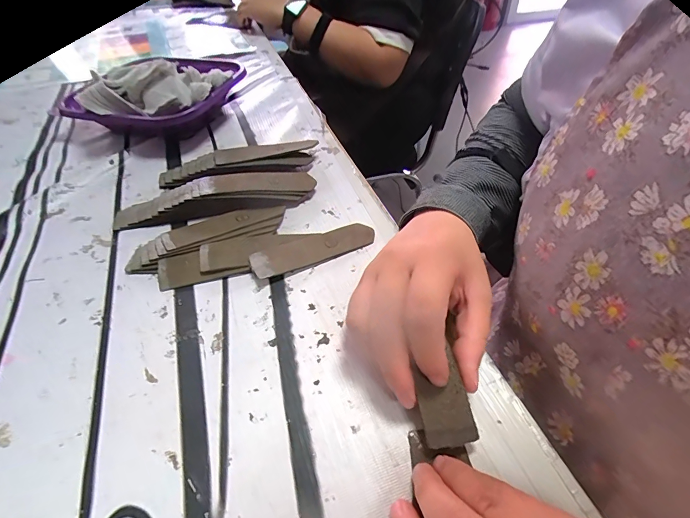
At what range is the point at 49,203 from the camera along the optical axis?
0.370m

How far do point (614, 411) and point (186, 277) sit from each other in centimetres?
28.9

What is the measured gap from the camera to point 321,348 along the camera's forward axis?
0.262 m

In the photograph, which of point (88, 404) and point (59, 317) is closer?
point (88, 404)

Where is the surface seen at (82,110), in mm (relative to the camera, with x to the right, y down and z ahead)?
(-284, -161, 415)

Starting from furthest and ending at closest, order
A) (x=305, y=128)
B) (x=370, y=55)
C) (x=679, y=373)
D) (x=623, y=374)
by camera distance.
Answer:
1. (x=370, y=55)
2. (x=305, y=128)
3. (x=623, y=374)
4. (x=679, y=373)

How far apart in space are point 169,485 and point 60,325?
15.3cm

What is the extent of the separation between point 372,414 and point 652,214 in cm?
17.4

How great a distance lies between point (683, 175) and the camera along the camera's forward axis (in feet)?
0.524

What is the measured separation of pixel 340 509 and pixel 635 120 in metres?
0.239

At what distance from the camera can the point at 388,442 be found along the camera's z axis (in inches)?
8.56

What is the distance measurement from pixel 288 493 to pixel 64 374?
16.9 cm

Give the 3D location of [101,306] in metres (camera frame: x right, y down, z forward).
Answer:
(-0.184, 0.036, 0.290)

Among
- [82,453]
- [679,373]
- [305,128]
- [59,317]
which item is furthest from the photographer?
[305,128]

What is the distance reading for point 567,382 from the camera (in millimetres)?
221

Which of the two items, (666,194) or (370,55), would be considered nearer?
(666,194)

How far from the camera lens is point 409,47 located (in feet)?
2.385

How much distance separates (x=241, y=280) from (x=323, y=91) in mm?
504

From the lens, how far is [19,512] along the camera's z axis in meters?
0.196

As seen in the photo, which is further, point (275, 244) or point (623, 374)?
point (275, 244)

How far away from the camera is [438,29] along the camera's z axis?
76.8cm

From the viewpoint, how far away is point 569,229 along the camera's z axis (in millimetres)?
209

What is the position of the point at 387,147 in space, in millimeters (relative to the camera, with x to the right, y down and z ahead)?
(90, -237, 815)
